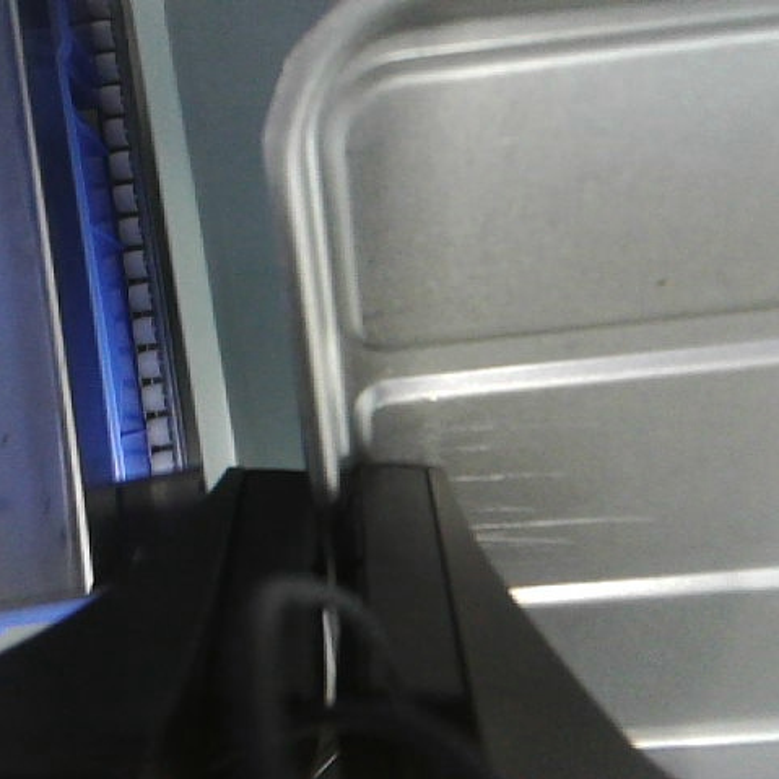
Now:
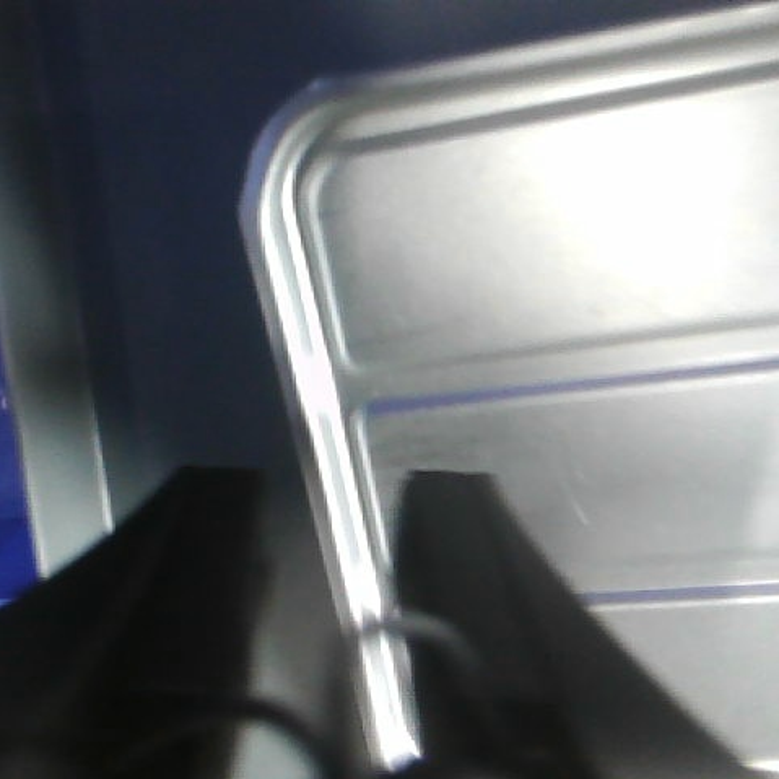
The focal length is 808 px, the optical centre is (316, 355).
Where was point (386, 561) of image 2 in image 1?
[339, 345]
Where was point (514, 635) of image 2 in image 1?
on the gripper
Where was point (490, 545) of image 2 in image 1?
on the gripper
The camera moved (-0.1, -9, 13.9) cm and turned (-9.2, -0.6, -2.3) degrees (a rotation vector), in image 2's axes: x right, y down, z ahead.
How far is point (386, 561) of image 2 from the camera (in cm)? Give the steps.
Same point in image 1: (339, 345)
Lens distortion: small
Without the rotation = (339, 345) rotated by (9.2, 0.6, 2.3) degrees = (351, 215)
Disparity in y = 215 − 561 = -346 px
Pixels from centre = 215 − 355 = -140 px
Depth = (focal length × move down − pixels from centre × move ahead) / disparity = (808 × (-9) − (-140) × 13.9) / (-346) = (-7272 − (-1946)) / (-346) = -5326 / (-346) = 15.4 cm
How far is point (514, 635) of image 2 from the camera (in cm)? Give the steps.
Same point in image 1: it moves with the camera, so can't triangulate
Depth ≈ 7.8 cm
